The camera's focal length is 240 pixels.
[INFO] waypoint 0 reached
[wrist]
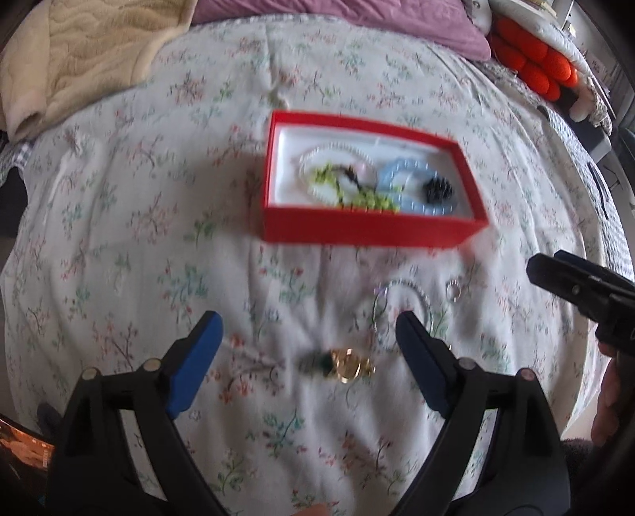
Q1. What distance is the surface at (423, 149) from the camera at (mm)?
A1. approximately 198 mm

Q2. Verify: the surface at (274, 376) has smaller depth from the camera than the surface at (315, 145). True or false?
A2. true

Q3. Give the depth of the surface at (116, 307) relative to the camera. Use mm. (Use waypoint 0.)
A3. approximately 157 mm

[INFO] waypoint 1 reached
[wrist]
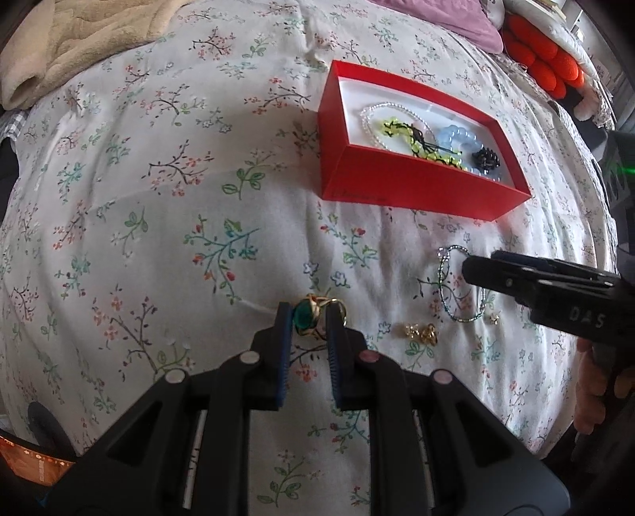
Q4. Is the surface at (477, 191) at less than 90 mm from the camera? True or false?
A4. false

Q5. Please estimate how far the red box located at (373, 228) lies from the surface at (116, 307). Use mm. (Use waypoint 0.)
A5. approximately 220 mm

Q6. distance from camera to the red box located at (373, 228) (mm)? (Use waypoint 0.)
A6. approximately 169 mm

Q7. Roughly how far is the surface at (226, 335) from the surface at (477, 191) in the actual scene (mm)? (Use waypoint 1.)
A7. approximately 193 mm

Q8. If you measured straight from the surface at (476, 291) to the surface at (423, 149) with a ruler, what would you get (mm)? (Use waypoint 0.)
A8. approximately 143 mm

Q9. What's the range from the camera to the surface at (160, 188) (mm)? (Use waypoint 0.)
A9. approximately 198 mm

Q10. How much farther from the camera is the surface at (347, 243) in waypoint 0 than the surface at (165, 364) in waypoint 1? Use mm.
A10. 80 mm

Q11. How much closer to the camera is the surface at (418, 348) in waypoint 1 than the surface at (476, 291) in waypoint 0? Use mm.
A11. 47 mm

